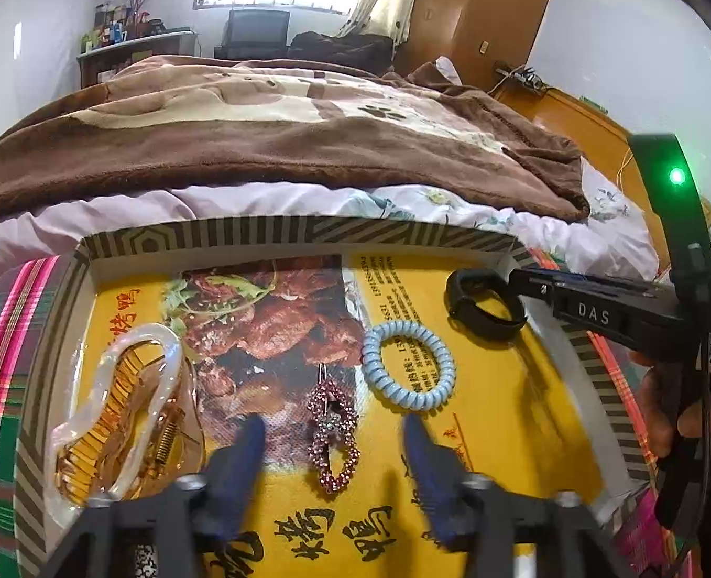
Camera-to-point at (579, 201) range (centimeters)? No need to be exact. Roughly 70 centimetres.
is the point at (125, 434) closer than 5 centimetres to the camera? No.
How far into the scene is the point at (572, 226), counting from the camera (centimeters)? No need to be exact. Roughly 62 centimetres.
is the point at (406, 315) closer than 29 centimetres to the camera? Yes.
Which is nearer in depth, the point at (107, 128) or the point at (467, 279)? The point at (467, 279).
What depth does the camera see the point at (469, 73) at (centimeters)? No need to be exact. Roughly 153 centimetres.
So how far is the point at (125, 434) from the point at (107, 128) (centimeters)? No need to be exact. Roughly 57 centimetres.
